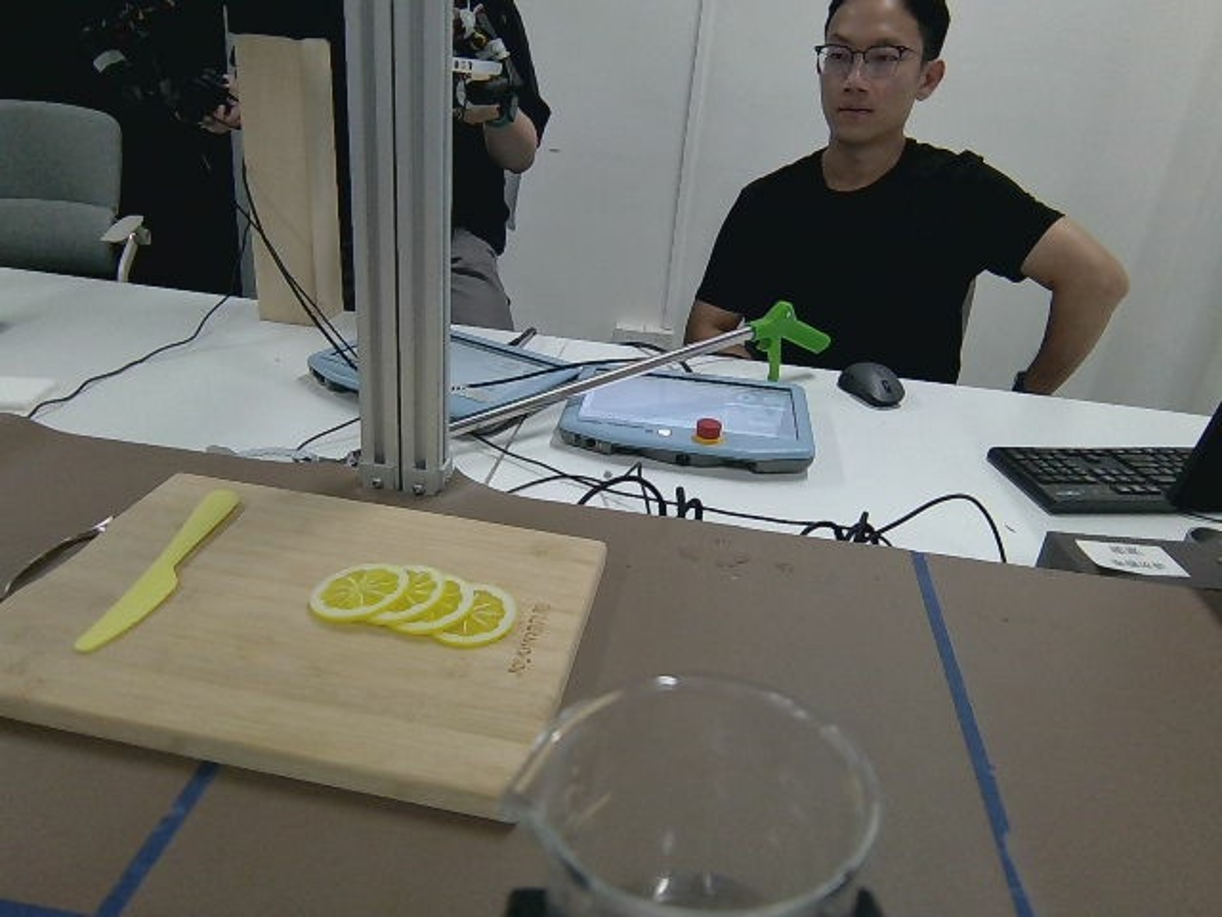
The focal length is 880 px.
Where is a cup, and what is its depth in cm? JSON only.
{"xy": [676, 793], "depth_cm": 18.1}
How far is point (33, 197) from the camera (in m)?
2.345
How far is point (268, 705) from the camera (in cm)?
45.6
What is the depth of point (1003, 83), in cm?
223.8
